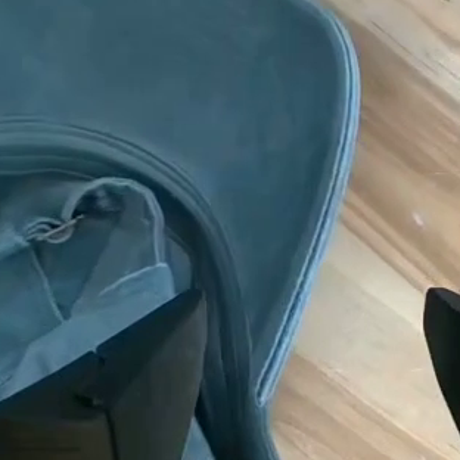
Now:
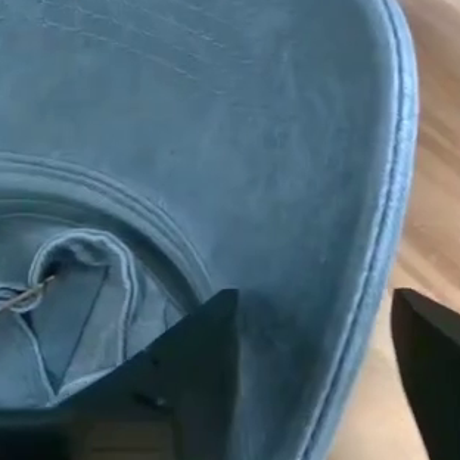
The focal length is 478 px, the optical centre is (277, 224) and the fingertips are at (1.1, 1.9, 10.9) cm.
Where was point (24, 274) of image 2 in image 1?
[57, 213]
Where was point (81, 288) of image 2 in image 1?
[94, 231]
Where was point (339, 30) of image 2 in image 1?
[310, 42]
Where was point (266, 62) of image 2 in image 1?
[253, 62]
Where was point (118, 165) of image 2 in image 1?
[142, 132]
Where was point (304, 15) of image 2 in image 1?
[281, 32]
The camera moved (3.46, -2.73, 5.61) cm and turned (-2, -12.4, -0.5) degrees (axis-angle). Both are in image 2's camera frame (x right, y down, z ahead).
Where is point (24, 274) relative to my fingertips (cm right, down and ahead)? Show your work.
In image 1: (57, 213)
Lens distortion: small
Corrected for the turn = (57, 213) rotated by (2, 12.4, 0.5) degrees = (173, 196)
Parallax in x = 173 − 24 = 149 px
Pixels from centre = 173 − 277 = -104 px
Depth = (focal length × move right − pixels from centre × move ahead) ÷ parallax = (478 × 3.46 − (-104) × 5.61) ÷ 149 = (1653.88 − (-583.44)) ÷ 149 = 2237.32 ÷ 149 = 15.0 cm
Right of the camera = (x − centre x) × depth ÷ focal length = (24 − 277) × 15.0 ÷ 478 = -7.9 cm
Down from the camera = (y − centre y) × depth ÷ focal length = (274 − 224) × 15.0 ÷ 478 = 1.6 cm
Offset = (right, down, depth) − fingertips = (-7.9, 1.6, 15.0) − (1.1, 1.9, 10.9) = (-9.0, -0.3, 4.1) cm
Would closing now pinch that exact spot? no
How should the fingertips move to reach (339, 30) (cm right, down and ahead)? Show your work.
In image 1: (310, 42)
Lens distortion: small
Corrected for the turn = (310, 42) rotated by (2, 12.4, 0.5) degrees = (420, 16)
Parallax in x = 420 − 339 = 81 px
Pixels from centre = 420 − 277 = 143 px
Depth = (focal length × move right − pixels from centre × move ahead) ÷ parallax = (478 × 3.46 − 143 × 5.61) ÷ 81 = (1653.88 − 802.23) ÷ 81 = 851.65 ÷ 81 = 10.5 cm
Right of the camera = (x − centre x) × depth ÷ focal length = (339 − 277) × 10.5 ÷ 478 = 1.4 cm
Down from the camera = (y − centre y) × depth ÷ focal length = (30 − 224) × 10.5 ÷ 478 = -4.3 cm
Offset = (right, down, depth) − fingertips = (1.4, -4.3, 10.5) − (1.1, 1.9, 10.9) = (0.3, -6.2, -0.4) cm
Would closing now pinch that exact spot? no
